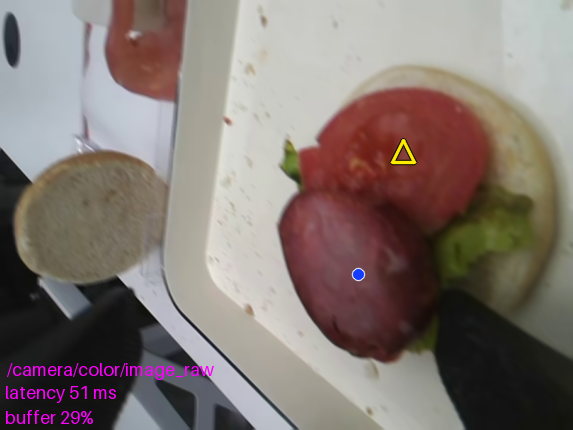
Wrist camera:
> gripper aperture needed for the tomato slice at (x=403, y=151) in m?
0.034 m
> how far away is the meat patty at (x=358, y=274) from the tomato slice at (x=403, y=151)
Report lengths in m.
0.039 m
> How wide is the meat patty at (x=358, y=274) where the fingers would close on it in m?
0.058 m
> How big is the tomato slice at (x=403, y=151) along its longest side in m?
0.049 m
